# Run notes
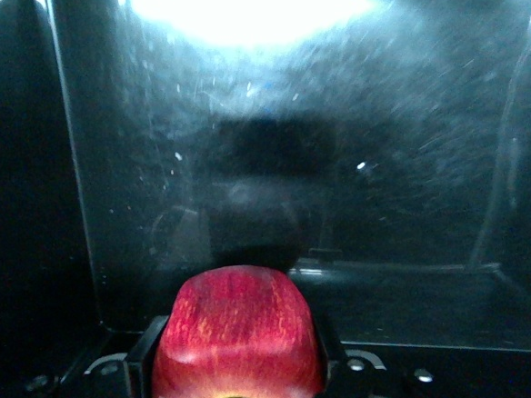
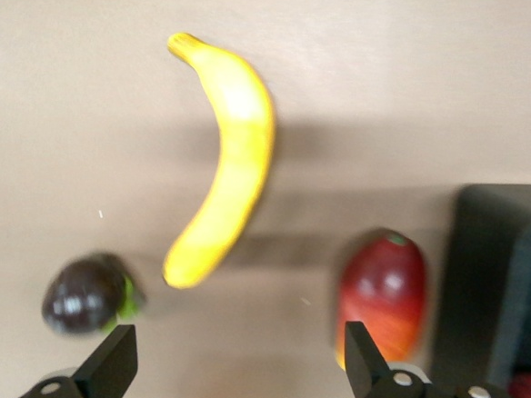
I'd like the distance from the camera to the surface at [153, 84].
Roughly 25.8 cm.
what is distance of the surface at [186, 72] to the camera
The depth is 25.3 cm.
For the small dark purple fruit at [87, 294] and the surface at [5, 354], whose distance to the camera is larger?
The surface at [5, 354] is further.
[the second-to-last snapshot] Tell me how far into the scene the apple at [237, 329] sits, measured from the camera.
The apple at [237, 329] sits about 12.0 cm away.
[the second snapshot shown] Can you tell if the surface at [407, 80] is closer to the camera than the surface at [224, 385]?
Yes
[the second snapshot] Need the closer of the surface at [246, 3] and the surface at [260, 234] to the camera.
Closer: the surface at [246, 3]
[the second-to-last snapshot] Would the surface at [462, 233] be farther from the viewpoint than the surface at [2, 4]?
Yes
